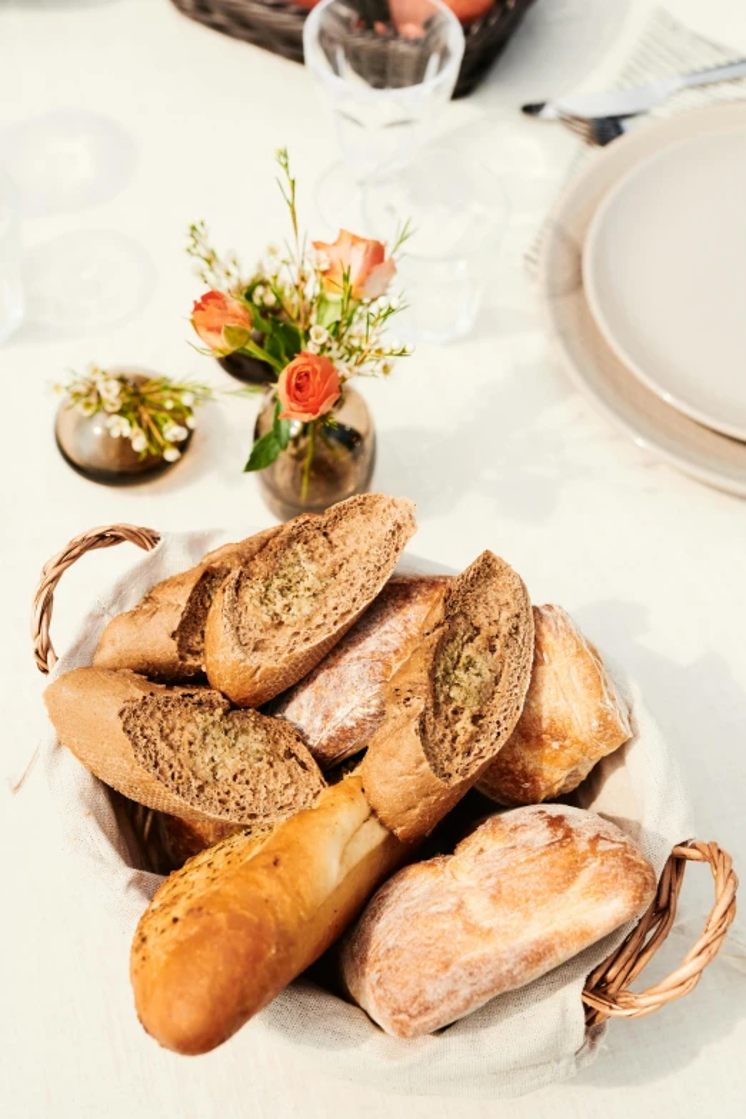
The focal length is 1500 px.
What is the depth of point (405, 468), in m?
0.928
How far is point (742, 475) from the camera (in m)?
0.863
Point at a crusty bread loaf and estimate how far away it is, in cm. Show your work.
Position in the image: (490, 916)
Endpoints: (350, 991), (630, 842)
Size in the image = √((630 - 350)² + (991 - 842)²) = 317 px
True size ≈ 14.5 cm
Depth = focal length × true size / size in the image = 1500 × 14.5 / 317 = 68.6 cm
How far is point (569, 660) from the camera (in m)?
0.747
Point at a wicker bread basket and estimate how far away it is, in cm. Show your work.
Position in the image: (603, 976)
Endpoints: (32, 622), (706, 965)
Size in the image = √((706 - 32)² + (965 - 622)²) = 756 px
True size ≈ 34.5 cm
Depth = focal length × true size / size in the image = 1500 × 34.5 / 756 = 68.5 cm
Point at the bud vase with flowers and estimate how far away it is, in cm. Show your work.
Position in the image: (306, 353)
Endpoints: (283, 150), (323, 508)
Size in the image = √((323 - 283)² + (508 - 150)²) = 360 px
True size ≈ 18.9 cm
Depth = focal length × true size / size in the image = 1500 × 18.9 / 360 = 78.7 cm
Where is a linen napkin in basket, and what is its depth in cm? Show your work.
Position in the image: (332, 1023)
Endpoints: (40, 749), (600, 1029)
Size in the image = √((600 - 40)² + (1029 - 749)²) = 626 px
True size ≈ 28.9 cm
Depth = focal length × true size / size in the image = 1500 × 28.9 / 626 = 69.2 cm
